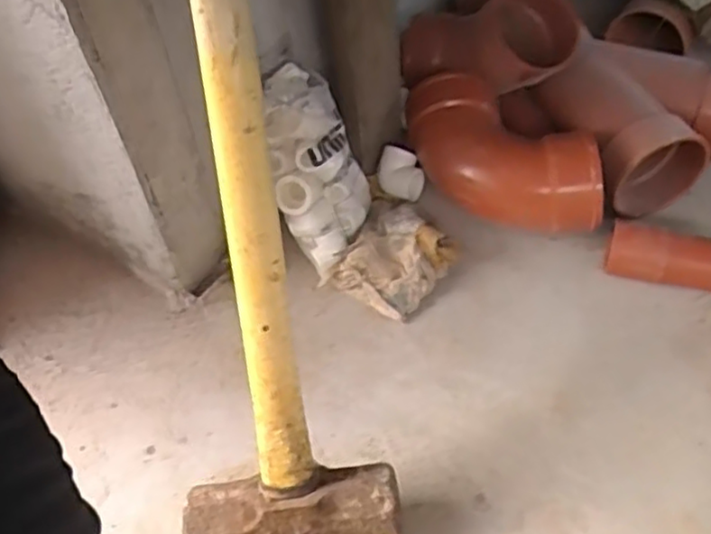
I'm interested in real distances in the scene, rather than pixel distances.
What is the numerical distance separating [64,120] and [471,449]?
19.08 inches

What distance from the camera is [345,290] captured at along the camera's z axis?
756mm

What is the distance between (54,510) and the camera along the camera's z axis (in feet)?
0.899

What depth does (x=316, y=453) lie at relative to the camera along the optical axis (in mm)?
651

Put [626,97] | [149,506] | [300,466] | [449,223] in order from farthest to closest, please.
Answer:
[449,223] → [626,97] → [149,506] → [300,466]

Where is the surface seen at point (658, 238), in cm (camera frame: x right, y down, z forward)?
(31.7, -3.0, 71.0)

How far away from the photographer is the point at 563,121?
0.805m

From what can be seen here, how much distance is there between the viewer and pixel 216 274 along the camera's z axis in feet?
2.599

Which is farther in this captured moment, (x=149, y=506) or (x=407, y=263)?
(x=407, y=263)

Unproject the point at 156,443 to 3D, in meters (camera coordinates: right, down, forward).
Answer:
(-0.195, 0.173, 0.665)

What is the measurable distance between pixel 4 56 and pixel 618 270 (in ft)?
2.086

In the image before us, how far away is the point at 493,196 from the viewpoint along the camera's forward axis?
76.9cm

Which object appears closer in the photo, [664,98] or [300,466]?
[300,466]

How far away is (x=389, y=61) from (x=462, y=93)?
98mm

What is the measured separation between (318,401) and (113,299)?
27.8 centimetres

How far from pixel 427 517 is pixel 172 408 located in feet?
0.901

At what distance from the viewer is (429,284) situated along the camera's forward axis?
2.456ft

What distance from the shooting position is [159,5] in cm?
56.3

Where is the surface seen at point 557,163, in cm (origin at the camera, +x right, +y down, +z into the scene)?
(21.5, -11.0, 72.3)

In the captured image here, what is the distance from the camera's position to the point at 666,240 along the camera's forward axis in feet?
2.326

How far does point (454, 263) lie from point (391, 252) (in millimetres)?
77

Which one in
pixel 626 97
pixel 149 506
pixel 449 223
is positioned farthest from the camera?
pixel 449 223

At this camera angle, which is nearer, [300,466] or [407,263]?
[300,466]
